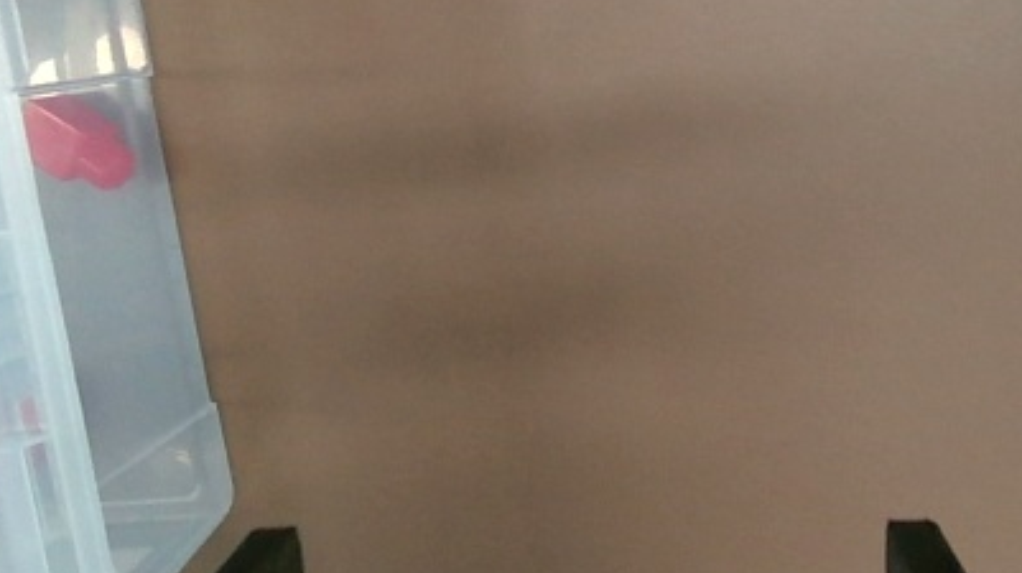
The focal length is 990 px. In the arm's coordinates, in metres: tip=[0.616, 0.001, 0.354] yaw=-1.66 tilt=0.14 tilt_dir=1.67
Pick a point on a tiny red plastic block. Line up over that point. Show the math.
Tiny red plastic block: pixel (75, 141)
Where the gripper would land: (726, 199)
Error right in the image ≈ -0.320 m
Error up in the image ≈ 0.038 m
Image right, in the arm's axes = (cos(yaw), sin(yaw)) = (cos(-1.66), sin(-1.66)) = (-0.089, -0.996)
Image up, in the arm's axes = (-sin(yaw), cos(yaw)) = (0.996, -0.089)
Move = error right × image right + error up × image up = -0.320 × (-0.089, -0.996) + 0.038 × (0.996, -0.089) = (0.066, 0.315) m
Target = tip + move = (0.616, 0.001) + (0.066, 0.315) = (0.682, 0.316) m
Length of the move = √(0.066² + 0.315²) = 0.322 m
Already lined up (within 0.02 m)? 0.322 ≥ 0.02, so no
